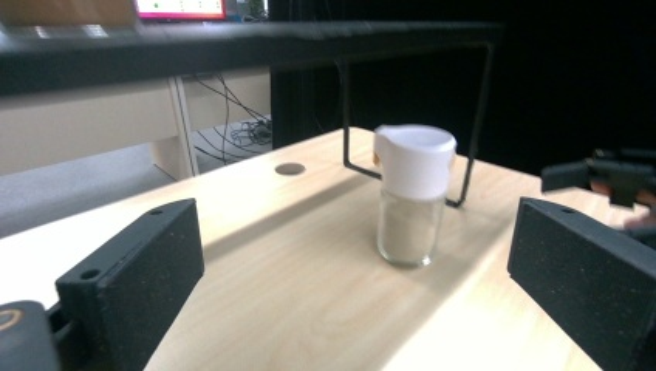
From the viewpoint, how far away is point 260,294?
31.7cm

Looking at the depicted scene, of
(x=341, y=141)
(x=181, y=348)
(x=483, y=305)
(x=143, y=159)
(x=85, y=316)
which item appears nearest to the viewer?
(x=85, y=316)

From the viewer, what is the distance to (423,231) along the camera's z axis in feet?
1.090

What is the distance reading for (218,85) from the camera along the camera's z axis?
1.722 meters

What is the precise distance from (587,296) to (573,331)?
1.0 cm

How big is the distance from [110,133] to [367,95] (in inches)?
42.63

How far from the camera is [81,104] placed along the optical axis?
50.61 inches

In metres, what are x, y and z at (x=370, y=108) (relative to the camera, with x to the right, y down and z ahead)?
(0.160, -0.291, 1.270)

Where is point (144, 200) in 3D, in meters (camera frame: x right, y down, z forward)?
(-0.258, 0.020, 0.470)

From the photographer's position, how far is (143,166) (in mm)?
2082

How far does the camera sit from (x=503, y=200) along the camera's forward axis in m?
0.482

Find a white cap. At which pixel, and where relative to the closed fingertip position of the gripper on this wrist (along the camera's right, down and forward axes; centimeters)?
[412, 192], offset (6.6, -0.2, 18.8)

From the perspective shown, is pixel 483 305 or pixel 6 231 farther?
pixel 6 231

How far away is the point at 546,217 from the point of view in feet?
0.277

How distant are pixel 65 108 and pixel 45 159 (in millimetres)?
213

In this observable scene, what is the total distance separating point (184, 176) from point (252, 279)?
5.374 ft

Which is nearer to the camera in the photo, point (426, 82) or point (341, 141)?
point (341, 141)

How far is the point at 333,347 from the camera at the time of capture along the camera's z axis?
0.268 m
